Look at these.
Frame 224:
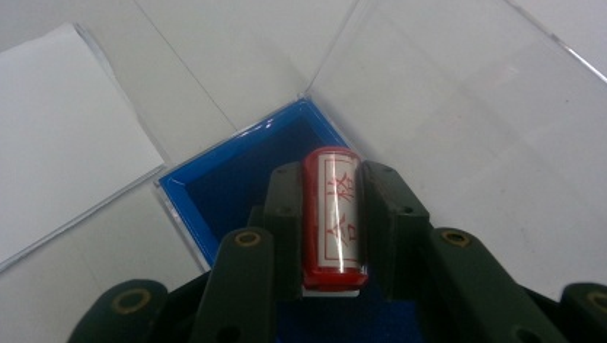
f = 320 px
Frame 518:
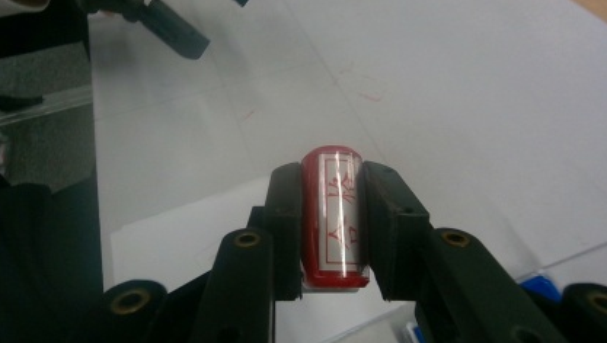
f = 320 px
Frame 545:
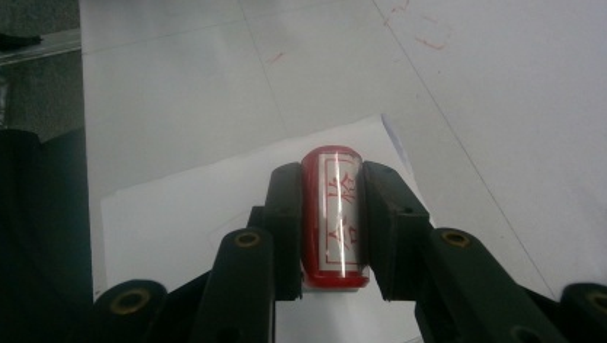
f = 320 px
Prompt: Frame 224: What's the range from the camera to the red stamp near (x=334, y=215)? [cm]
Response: 9.2

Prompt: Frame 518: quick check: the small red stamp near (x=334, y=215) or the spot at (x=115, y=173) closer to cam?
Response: small red stamp near (x=334, y=215)

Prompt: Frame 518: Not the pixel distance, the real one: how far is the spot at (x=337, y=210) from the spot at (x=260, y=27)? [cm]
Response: 27.4

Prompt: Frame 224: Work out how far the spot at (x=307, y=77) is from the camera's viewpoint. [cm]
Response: 18.8

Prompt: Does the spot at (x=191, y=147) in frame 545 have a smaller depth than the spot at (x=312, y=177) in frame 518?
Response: no

